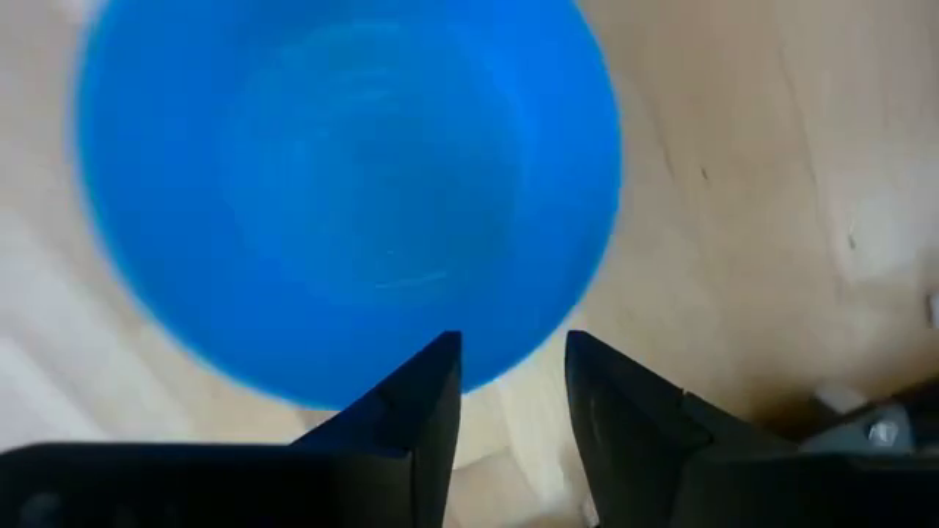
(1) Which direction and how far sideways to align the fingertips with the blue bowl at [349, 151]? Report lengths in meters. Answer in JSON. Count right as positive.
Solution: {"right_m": -0.049}
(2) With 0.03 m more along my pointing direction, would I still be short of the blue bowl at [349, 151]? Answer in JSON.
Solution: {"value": true}
